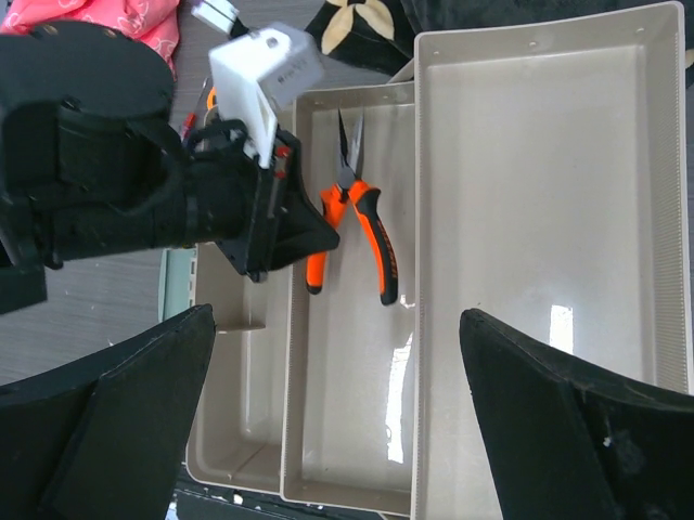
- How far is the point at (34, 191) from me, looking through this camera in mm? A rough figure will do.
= 186
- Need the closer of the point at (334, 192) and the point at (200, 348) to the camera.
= point at (200, 348)
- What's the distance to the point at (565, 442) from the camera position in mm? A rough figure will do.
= 79
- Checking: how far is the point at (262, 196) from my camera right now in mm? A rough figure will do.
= 264
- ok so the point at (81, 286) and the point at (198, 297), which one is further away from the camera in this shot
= point at (81, 286)
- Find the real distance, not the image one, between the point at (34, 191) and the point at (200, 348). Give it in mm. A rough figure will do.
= 119
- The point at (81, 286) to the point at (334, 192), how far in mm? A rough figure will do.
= 507
